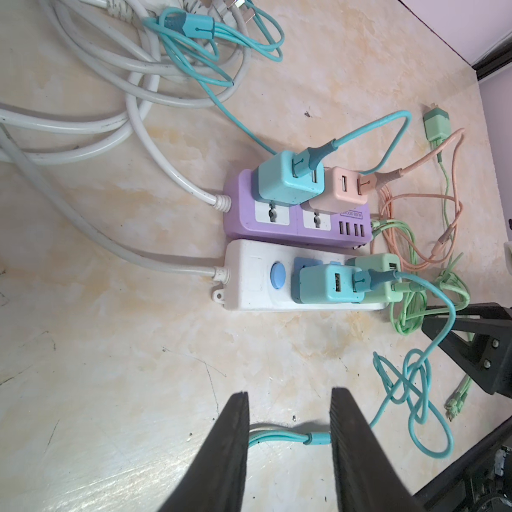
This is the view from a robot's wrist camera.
Question: If this image were shown on a transparent display and viewed from its back, is the teal plug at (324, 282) to the left or right of the white power strip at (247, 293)?
[A] right [B] left
Answer: [B] left

Question: Which sits closer to the frame's right border: the white power strip or the teal plug?
[A] the teal plug [B] the white power strip
Answer: [A] the teal plug

